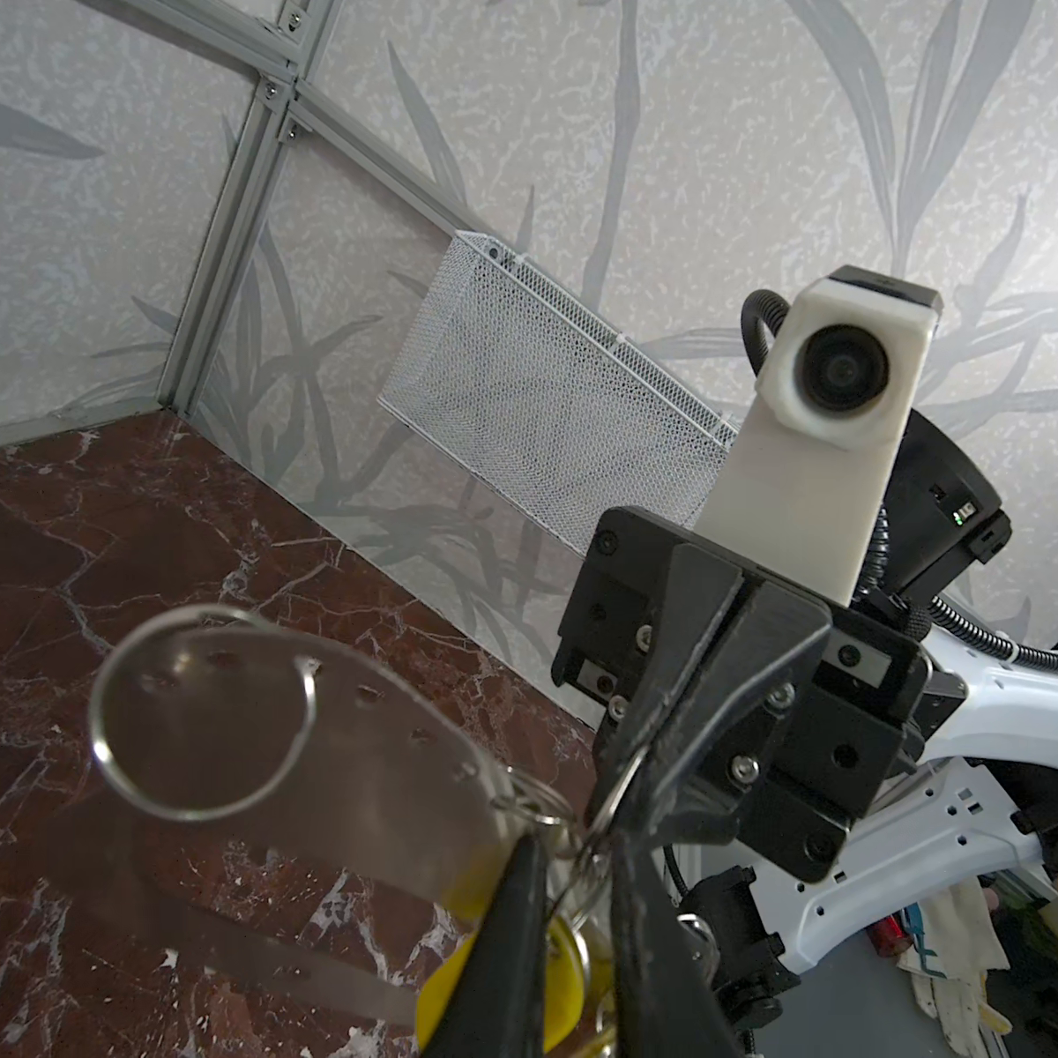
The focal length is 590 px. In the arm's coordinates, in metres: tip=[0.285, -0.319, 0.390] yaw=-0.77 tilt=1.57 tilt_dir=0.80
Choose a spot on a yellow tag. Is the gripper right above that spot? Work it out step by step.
Yellow tag: pixel (562, 1001)
Where the gripper would land: (574, 870)
Offset right in the picture ≈ 0.001 m
Offset up in the picture ≈ -0.016 m
Picture right, in the arm's axes = (cos(yaw), sin(yaw)) = (cos(-0.77), sin(-0.77)) = (0.718, -0.696)
Picture up, in the arm's axes = (-sin(yaw), cos(yaw)) = (0.696, 0.718)
Move = offset right · picture right + offset up · picture up = 0.001 · (0.718, -0.696) + (-0.016) · (0.696, 0.718) = (-0.010, -0.012) m
New position = tip + move = (0.285, -0.319) + (-0.010, -0.012) = (0.275, -0.331) m
Distance to move = √((-0.010)² + (-0.012)²) = 0.016 m
Lined up (within 0.02 m)? 0.016 < 0.02, so yes
